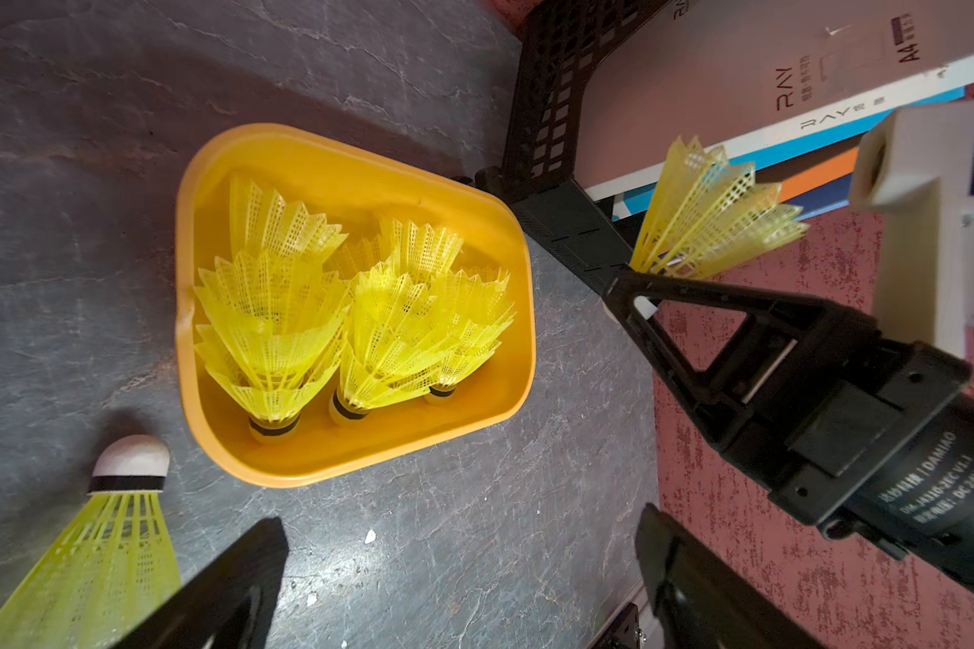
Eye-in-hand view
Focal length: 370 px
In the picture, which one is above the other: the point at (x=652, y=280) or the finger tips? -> The point at (x=652, y=280).
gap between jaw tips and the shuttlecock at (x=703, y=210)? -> 155 millimeters.
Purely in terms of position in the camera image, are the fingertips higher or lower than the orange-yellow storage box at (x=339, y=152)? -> Lower.
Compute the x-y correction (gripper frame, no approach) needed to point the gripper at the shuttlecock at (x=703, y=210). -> Right 104 millimeters / up 58 millimeters.
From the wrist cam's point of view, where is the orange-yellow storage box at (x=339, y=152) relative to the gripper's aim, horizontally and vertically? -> Left 66 millimeters / up 76 millimeters.
